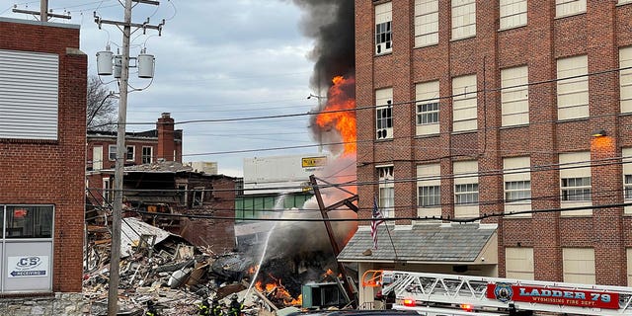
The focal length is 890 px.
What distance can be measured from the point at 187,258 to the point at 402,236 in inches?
707

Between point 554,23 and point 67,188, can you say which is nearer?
point 67,188

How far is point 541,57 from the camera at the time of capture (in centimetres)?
3011

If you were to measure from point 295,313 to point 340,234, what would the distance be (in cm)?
2759

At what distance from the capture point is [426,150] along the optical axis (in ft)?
110

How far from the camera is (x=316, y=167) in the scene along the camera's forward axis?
164ft

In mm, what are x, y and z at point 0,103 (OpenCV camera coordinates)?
(-8179, -1421, 23172)

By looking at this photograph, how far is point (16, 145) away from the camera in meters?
23.2

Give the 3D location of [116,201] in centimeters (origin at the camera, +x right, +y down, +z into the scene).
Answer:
(-565, 124, 2525)

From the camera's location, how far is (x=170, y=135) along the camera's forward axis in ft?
218

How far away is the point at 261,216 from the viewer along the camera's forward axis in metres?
53.4

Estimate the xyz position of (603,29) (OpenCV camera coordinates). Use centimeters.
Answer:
(921, -412, 2859)

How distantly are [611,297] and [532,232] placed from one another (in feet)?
38.5

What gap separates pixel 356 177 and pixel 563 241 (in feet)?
30.6

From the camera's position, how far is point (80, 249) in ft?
78.3

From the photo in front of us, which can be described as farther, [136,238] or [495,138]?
[136,238]

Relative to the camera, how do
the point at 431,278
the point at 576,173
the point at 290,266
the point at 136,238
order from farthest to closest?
the point at 136,238, the point at 290,266, the point at 576,173, the point at 431,278

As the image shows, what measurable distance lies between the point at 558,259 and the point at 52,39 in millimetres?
17248

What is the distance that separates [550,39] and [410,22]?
616 cm

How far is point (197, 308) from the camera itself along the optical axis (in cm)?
3756

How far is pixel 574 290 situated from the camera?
18984mm

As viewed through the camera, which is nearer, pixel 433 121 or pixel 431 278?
pixel 431 278

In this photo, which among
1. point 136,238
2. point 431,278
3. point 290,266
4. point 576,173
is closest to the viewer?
point 431,278
